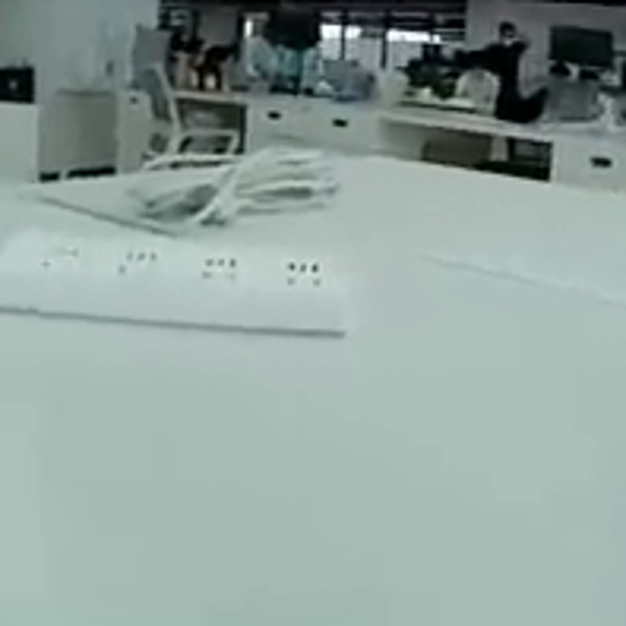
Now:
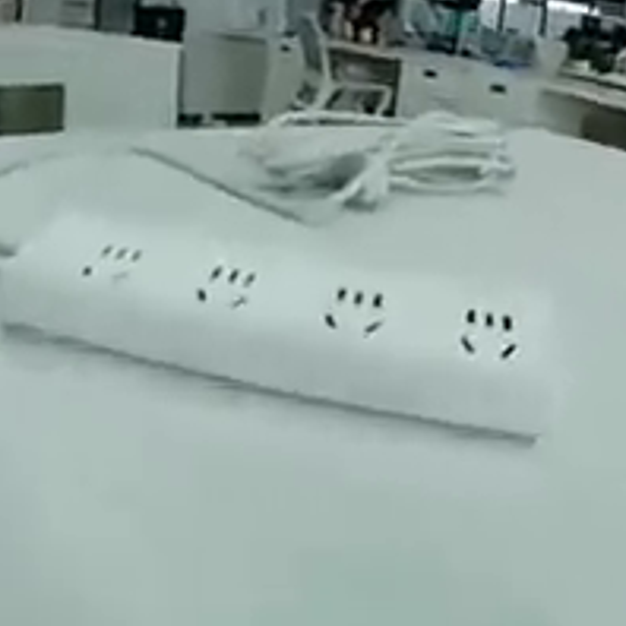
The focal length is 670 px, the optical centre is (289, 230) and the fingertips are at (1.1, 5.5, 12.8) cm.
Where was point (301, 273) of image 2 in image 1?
[182, 255]
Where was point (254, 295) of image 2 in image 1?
[156, 266]
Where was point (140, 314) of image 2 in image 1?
[84, 288]
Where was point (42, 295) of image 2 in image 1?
[15, 285]
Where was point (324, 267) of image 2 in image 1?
[198, 250]
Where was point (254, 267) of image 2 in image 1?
[155, 250]
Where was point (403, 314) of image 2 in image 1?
[248, 270]
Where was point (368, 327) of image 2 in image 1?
[228, 276]
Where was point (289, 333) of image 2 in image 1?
[178, 287]
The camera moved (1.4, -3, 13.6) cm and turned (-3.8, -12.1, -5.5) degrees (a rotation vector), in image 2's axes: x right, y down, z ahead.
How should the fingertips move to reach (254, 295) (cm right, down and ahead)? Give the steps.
Same point in image 1: (156, 266)
Lens distortion: small
Without the rotation = (156, 266) rotated by (3.8, 12.1, 5.5) degrees = (298, 215)
Parallax in y = 215 - 295 = -80 px
Pixels from centre = 215 - 230 = -15 px
Depth = (focal length × move down - pixels from centre × move ahead) / parallax = (670 × (-3) - (-15) × 13.6) / (-80) = (-2010 - (-204)) / (-80) = -1806 / (-80) = 22.6 cm
Right of the camera = (x - centre x) × depth / focal length = (254 - 289) × 22.6 / 670 = -1.2 cm
Down from the camera = (y - centre y) × depth / focal length = (295 - 230) × 22.6 / 670 = 2.2 cm
From the fingertips = (right, down, depth) - fingertips = (-1.2, 2.2, 22.6) - (1.1, 5.5, 12.8) = (-2.3, -3.3, 9.8) cm
Is that point where the fingertips would close? no
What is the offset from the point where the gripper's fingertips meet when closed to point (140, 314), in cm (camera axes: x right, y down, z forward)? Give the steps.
Same point in image 1: (84, 288)
Lens distortion: too large to triangulate
Estimated depth ≈ 23.0 cm
Right of the camera = (x - centre x) × depth / focal length = (140 - 289) × 23.0 / 670 = -5.1 cm
Down from the camera = (y - centre y) × depth / focal length = (314 - 230) × 23.0 / 670 = 2.9 cm
From the fingertips = (right, down, depth) - fingertips = (-5.1, 2.9, 23.0) - (1.1, 5.5, 12.8) = (-6.2, -2.6, 10.2) cm
Is that point where the fingertips would close? no
